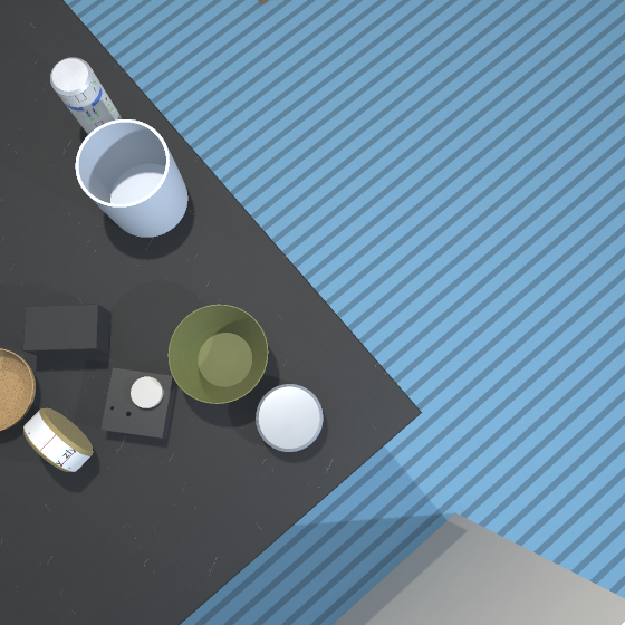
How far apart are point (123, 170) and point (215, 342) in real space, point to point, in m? 0.28 m
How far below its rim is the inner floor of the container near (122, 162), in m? 0.12 m
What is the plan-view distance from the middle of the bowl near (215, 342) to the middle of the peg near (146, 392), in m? 0.10 m
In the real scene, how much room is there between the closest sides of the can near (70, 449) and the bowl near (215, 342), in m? 0.14 m
